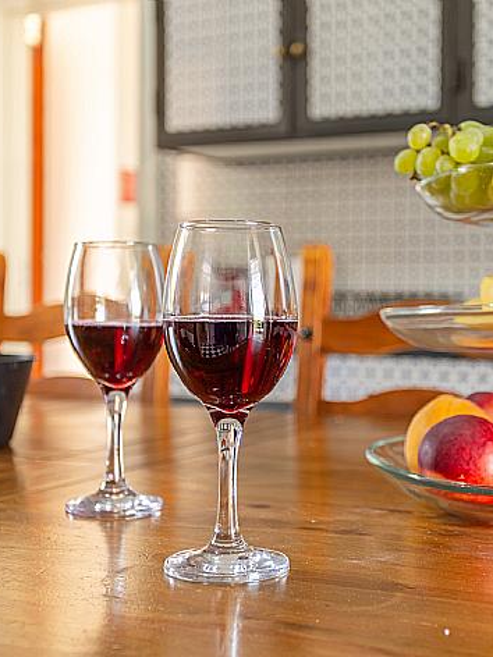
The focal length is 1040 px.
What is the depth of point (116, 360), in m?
0.82
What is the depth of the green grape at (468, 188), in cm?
92.5
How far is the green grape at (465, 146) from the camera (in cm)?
92.8
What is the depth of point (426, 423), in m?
0.79
